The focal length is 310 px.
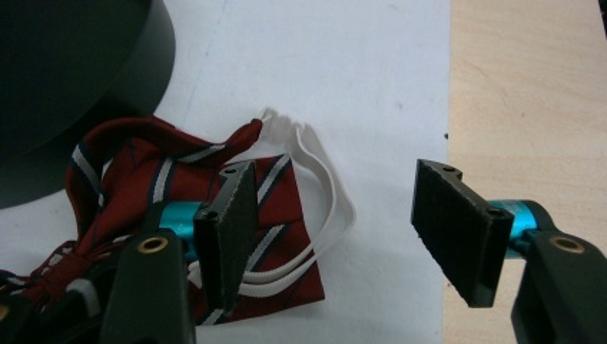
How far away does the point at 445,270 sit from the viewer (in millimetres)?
81

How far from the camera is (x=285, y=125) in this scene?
0.131 m

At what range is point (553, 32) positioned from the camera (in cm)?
20.2

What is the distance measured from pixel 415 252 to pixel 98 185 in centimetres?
12.7

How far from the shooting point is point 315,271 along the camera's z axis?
0.117m

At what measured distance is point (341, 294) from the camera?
0.121 meters

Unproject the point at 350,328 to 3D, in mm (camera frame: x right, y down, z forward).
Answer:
(18, 59, 117)

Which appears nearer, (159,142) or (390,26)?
(159,142)

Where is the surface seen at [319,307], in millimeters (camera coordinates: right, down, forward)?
(6, 52, 119)

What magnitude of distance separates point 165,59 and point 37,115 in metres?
0.062

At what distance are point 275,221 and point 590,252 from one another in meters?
0.091

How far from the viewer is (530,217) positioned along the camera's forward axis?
0.242 ft

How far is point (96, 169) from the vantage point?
11.5 cm

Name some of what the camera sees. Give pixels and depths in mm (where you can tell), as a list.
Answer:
- wooden desk [531,86]: 187 mm
- red striped bow tie [145,188]
- white elastic strap [325,188]: 131 mm

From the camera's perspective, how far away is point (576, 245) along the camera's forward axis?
0.206ft

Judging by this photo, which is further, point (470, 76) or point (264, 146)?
point (470, 76)

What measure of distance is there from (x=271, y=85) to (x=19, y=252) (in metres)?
0.125

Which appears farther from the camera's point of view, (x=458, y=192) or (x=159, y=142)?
(x=159, y=142)
